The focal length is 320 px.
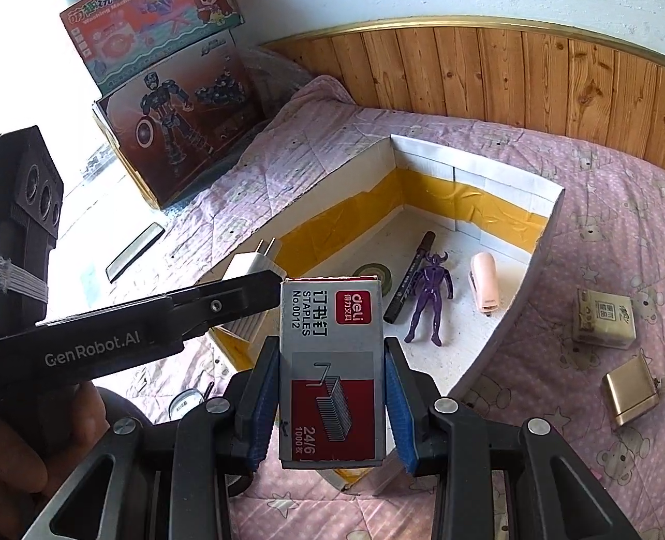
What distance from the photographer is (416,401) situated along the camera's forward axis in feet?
0.270

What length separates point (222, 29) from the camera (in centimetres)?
68.1

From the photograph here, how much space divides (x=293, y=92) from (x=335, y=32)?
0.217 meters

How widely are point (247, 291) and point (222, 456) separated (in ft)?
0.288

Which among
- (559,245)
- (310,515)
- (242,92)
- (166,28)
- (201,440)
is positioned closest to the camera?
(201,440)

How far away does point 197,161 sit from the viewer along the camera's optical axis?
762 mm

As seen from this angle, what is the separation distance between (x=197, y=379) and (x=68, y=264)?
30.14 inches

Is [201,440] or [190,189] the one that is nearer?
[201,440]

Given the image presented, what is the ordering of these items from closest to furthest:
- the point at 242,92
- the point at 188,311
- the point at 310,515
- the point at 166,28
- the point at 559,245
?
the point at 188,311, the point at 310,515, the point at 559,245, the point at 166,28, the point at 242,92

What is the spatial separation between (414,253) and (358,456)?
32.1 centimetres

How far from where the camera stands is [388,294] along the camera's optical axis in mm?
363

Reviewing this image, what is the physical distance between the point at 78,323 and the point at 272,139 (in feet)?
2.411

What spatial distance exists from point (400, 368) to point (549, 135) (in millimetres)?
616

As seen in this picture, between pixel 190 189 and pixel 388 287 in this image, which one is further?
pixel 190 189

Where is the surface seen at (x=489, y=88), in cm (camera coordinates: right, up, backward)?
(32.1, 36.8, -51.4)

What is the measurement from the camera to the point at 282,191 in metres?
0.579

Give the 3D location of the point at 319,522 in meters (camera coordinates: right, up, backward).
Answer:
(-0.011, -0.224, -0.217)

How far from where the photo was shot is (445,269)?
0.348m

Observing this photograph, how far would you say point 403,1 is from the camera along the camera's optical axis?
47.1cm

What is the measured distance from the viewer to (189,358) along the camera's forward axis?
0.379 metres

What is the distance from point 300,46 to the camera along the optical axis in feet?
2.321

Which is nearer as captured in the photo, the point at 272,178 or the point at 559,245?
the point at 559,245

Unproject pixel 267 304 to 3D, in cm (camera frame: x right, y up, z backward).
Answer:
(-3.1, -1.7, -15.1)
